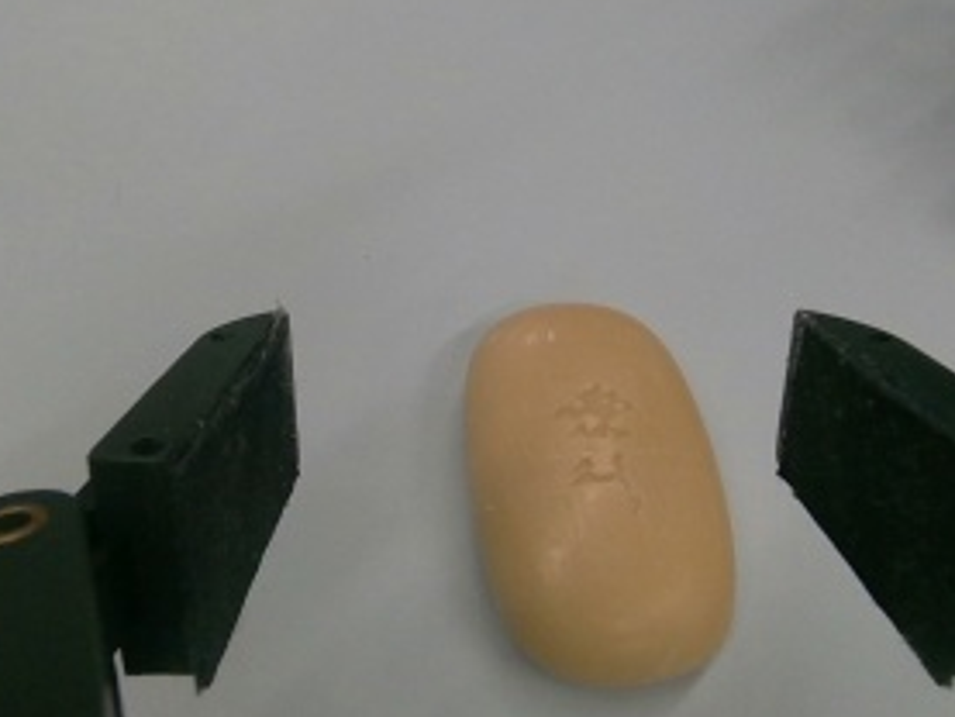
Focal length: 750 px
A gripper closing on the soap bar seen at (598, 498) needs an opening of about 2.2 inches.
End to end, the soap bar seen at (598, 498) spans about 3.5 inches.
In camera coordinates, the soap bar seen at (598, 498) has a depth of 6.3 inches.
